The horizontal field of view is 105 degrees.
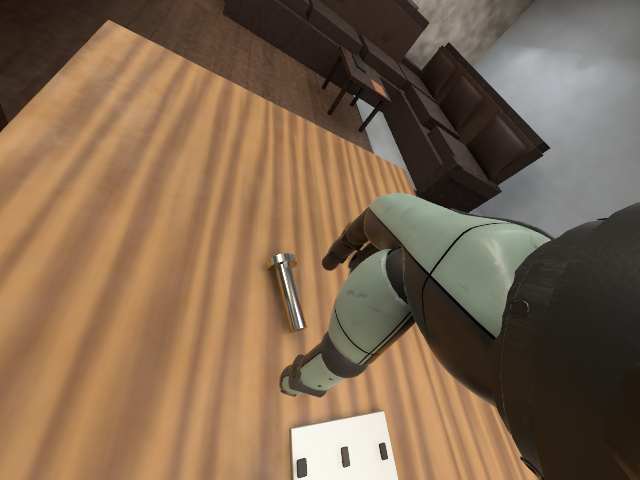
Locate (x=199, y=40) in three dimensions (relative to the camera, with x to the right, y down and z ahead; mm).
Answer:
(-1035, -1714, 2129)

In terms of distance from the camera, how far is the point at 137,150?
34.5 cm

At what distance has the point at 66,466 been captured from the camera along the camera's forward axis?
0.18 metres

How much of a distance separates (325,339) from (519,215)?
4.37m

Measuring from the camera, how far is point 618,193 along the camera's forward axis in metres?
2.71

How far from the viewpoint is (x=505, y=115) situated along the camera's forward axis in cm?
295.0

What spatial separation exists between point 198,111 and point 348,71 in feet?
8.26

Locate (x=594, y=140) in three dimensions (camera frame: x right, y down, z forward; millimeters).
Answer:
(3280, -1189, 2961)

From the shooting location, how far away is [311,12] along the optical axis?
2775 millimetres

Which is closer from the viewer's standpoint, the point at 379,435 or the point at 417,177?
the point at 379,435

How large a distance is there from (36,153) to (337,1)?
415.6cm

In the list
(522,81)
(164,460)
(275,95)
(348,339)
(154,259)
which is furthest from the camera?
(522,81)

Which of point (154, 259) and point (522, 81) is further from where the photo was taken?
point (522, 81)

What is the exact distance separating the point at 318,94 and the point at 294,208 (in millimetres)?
2942

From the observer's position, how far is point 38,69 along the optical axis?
47.77 inches

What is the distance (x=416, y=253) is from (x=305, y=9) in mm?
3703

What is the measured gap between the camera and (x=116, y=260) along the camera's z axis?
0.26 meters

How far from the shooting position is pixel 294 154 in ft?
1.78

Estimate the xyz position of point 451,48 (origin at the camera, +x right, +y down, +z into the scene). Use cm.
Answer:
(206.8, -301.2, 389.8)

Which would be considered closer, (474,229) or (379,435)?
(474,229)

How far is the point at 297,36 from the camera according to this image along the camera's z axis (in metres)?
2.88

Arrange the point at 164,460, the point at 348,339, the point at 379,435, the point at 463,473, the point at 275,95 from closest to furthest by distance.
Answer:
the point at 348,339
the point at 164,460
the point at 379,435
the point at 463,473
the point at 275,95

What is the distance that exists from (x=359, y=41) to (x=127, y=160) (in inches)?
148.15
